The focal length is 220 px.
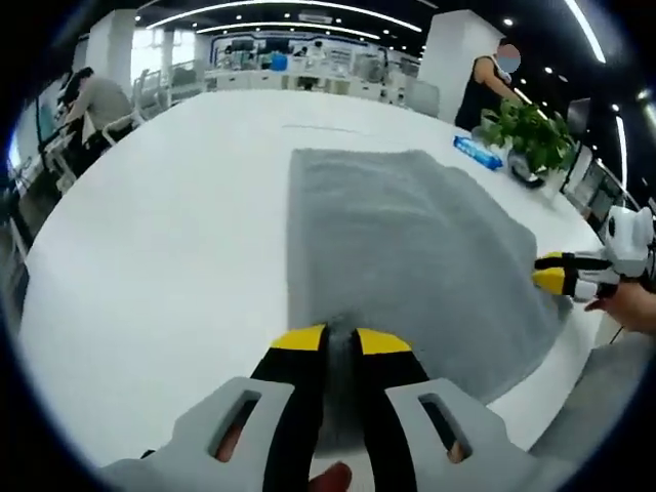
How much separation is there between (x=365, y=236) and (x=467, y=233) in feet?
0.392

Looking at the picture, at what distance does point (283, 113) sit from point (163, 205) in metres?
0.407

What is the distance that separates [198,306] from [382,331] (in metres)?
0.121

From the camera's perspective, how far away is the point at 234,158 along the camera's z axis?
26.5 centimetres

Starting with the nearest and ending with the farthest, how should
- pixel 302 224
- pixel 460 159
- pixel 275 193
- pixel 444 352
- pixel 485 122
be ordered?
pixel 444 352 → pixel 302 224 → pixel 275 193 → pixel 460 159 → pixel 485 122

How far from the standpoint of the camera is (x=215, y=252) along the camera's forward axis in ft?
0.504

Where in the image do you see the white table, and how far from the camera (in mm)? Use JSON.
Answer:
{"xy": [154, 226], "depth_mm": 158}

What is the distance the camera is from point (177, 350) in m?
0.095

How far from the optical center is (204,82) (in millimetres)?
1559

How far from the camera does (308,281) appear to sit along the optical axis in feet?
0.475

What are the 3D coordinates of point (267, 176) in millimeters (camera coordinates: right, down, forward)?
(-82, -74, 241)

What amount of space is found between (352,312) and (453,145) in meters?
0.682

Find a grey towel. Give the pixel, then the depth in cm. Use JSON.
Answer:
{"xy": [400, 241], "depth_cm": 17.8}

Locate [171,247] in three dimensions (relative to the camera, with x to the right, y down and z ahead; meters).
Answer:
(-0.140, 0.007, 0.146)

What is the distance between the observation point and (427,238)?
18.5cm

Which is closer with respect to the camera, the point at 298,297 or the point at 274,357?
the point at 274,357

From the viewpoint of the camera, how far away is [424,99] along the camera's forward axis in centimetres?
199.3

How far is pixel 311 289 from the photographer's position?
0.459ft

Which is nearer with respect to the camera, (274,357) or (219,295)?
(274,357)
